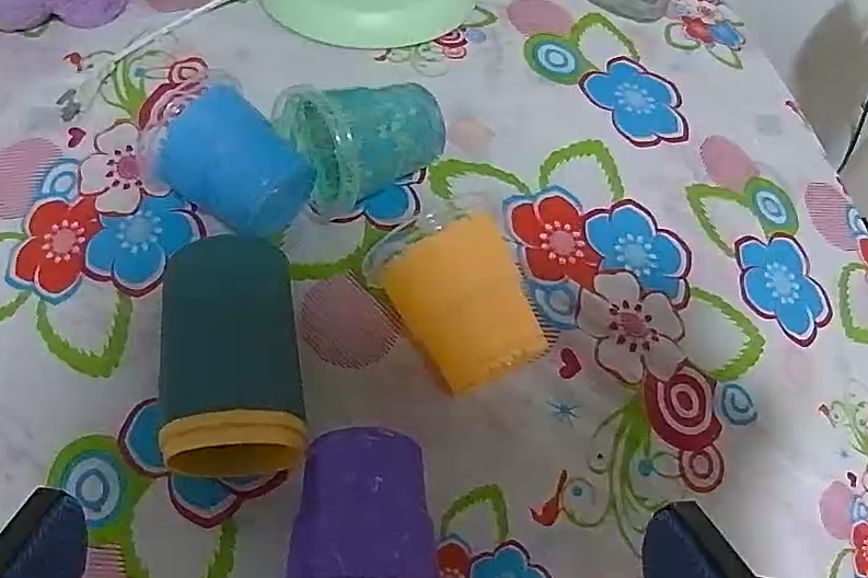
(1) Which way must the blue plastic cup seen at (217, 149) move to reach the teal cup seen at (362, 139), left or right?
Solution: right
(2) is the blue plastic cup seen at (217, 149) more than 1.6 inches across
True or false?
Solution: true
